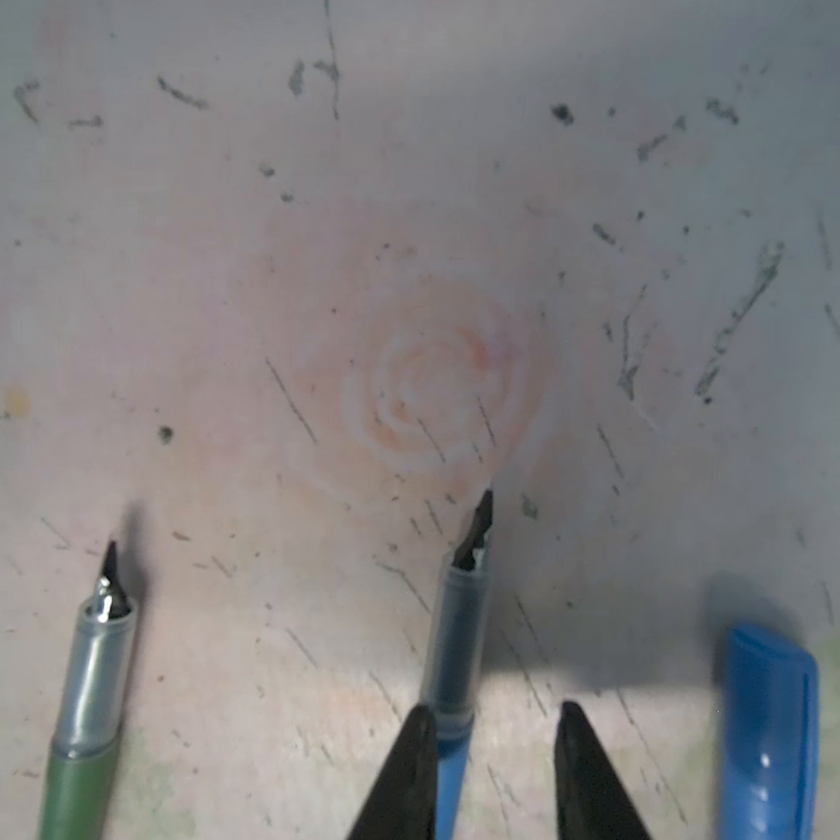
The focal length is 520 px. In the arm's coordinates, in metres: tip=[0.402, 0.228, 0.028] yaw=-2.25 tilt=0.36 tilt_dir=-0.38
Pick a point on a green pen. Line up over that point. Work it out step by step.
Green pen: pixel (88, 725)
Spot straight below the gripper: (494, 685)
Gap right in the image ≈ -0.083 m
Gap up in the image ≈ -0.008 m
Image right, in the arm's axes = (cos(yaw), sin(yaw)) = (cos(-2.25), sin(-2.25)) = (-0.628, -0.778)
Image up, in the arm's axes = (-sin(yaw), cos(yaw)) = (0.778, -0.628)
Move = gap right * image right + gap up * image up = -0.083 * (-0.628, -0.778) + (-0.008) * (0.778, -0.628) = (0.046, 0.070) m
New position = tip + move = (0.402, 0.228) + (0.046, 0.070) = (0.448, 0.298) m
Distance to move = sqrt(0.046^2 + 0.070^2) = 0.084 m
Lined up before moving (within 0.02 m)? 0.084 >= 0.02, so no
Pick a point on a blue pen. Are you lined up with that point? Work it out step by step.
Blue pen: pixel (455, 648)
Spot straight below the gripper: (494, 685)
Gap right in the image ≈ -0.008 m
Gap up in the image ≈ 0.008 m
Image right, in the arm's axes = (cos(yaw), sin(yaw)) = (cos(-2.25), sin(-2.25)) = (-0.628, -0.778)
Image up, in the arm's axes = (-sin(yaw), cos(yaw)) = (0.778, -0.628)
Move = gap right * image right + gap up * image up = -0.008 * (-0.628, -0.778) + 0.008 * (0.778, -0.628) = (0.011, 0.001) m
New position = tip + move = (0.402, 0.228) + (0.011, 0.001) = (0.413, 0.229) m
Distance to move = sqrt(0.011^2 + 0.001^2) = 0.011 m
Lined up (within 0.02 m)? 0.011 < 0.02, so yes
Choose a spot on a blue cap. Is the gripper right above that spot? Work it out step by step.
Blue cap: pixel (769, 757)
Spot straight below the gripper: (494, 685)
Gap right in the image ≈ 0.050 m
Gap up in the image ≈ -0.005 m
Image right, in the arm's axes = (cos(yaw), sin(yaw)) = (cos(-2.25), sin(-2.25)) = (-0.628, -0.778)
Image up, in the arm's axes = (-sin(yaw), cos(yaw)) = (0.778, -0.628)
Move = gap right * image right + gap up * image up = 0.050 * (-0.628, -0.778) + (-0.005) * (0.778, -0.628) = (-0.035, -0.036) m
New position = tip + move = (0.402, 0.228) + (-0.035, -0.036) = (0.367, 0.192) m
Distance to move = sqrt((-0.035)^2 + (-0.036)^2) = 0.050 m
Lined up (within 0.02 m)? 0.050 >= 0.02, so no
